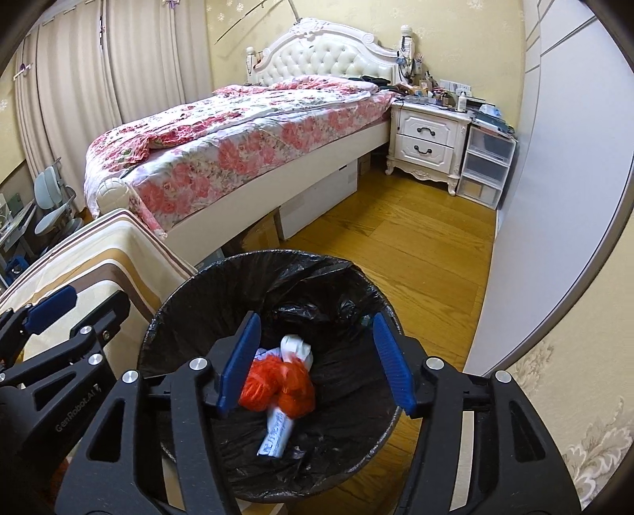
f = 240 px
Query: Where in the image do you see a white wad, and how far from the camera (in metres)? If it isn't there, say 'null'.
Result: <297, 349>, 0.289 m
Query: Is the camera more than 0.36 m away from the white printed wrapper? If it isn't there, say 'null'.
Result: Nope.
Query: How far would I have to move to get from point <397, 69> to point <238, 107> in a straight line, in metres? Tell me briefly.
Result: Somewhere around 1.337 m.
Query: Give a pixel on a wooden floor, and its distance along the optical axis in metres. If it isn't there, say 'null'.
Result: <416, 246>, 1.106 m
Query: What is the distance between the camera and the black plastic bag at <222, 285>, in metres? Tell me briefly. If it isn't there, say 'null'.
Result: Roughly 0.290 m from the viewpoint.
